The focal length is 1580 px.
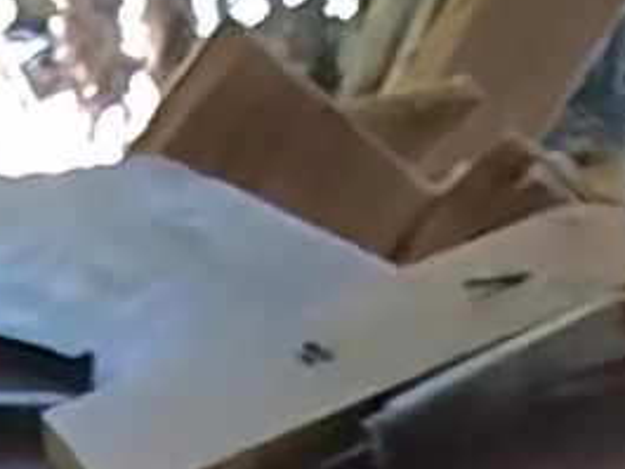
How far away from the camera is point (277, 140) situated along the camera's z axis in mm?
810

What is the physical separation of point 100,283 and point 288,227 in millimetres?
89

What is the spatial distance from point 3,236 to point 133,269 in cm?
6.6

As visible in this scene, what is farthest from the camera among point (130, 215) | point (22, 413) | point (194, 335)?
point (130, 215)

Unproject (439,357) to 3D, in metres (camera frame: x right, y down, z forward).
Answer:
(0.047, 0.046, 0.602)

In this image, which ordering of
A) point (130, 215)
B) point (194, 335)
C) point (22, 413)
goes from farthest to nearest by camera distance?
point (130, 215) → point (194, 335) → point (22, 413)

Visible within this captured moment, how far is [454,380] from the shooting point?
0.586 meters

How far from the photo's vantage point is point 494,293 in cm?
63.8

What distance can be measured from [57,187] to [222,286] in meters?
0.108

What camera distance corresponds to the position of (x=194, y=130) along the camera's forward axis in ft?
2.657

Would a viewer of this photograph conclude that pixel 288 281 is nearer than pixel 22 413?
No

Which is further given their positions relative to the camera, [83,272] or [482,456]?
[83,272]

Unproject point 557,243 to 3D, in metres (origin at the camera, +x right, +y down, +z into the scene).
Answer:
(0.100, 0.004, 0.669)

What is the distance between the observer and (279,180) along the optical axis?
814mm

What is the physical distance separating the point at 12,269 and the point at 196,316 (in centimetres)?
9.1

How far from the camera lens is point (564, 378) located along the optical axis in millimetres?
606

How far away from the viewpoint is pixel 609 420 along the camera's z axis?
0.622 metres

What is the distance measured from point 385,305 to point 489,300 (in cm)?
4.2

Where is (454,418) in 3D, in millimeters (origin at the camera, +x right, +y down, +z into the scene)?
(50, 66, 583)

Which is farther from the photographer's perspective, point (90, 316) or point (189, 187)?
point (189, 187)

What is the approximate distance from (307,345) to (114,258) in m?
0.127

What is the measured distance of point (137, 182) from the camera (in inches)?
29.22

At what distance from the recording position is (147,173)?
75.5 centimetres
